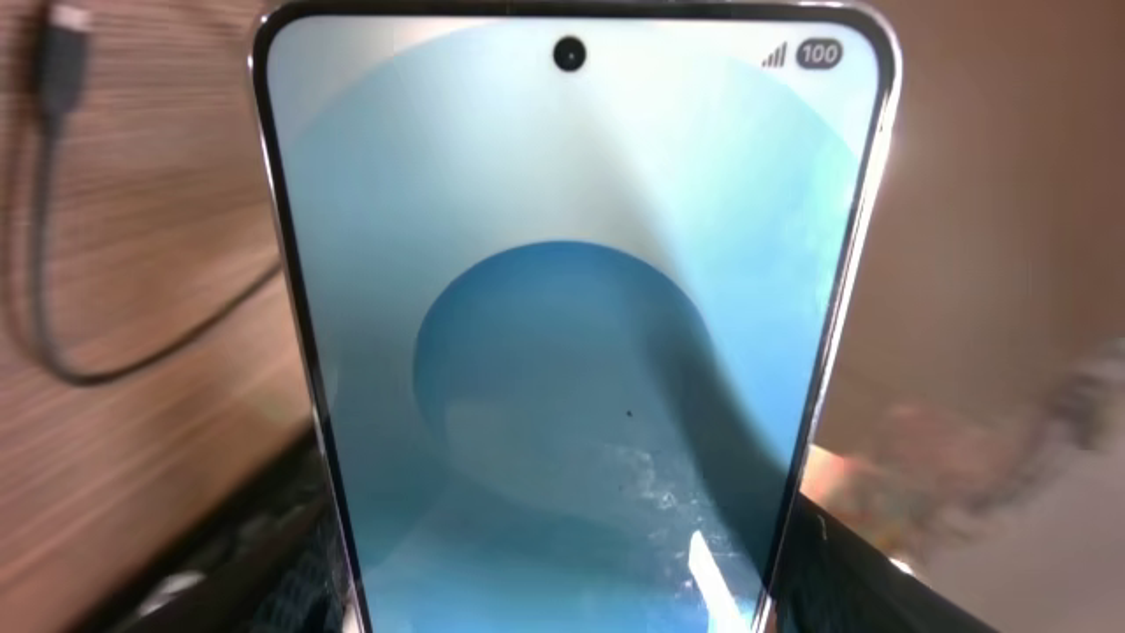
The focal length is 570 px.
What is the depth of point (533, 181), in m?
0.07
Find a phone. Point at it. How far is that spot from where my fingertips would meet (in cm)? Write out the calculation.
Where the fingertips would meet: pixel (557, 520), depth ≈ 9.5 cm
Phone: pixel (575, 174), depth ≈ 6.6 cm
Ahead = object depth - fingertip depth = 6.6 - 9.5 = -2.9 cm
Right of the fingertips ≈ 0.2 cm
Down from the fingertips ≈ -5.0 cm
Total distance = √(ahead² + right² + down²) = √((-2.9)² + 0.2² + (-5.0)²) = 5.8 cm
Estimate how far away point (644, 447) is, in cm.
8.2
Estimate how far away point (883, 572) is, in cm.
6.8
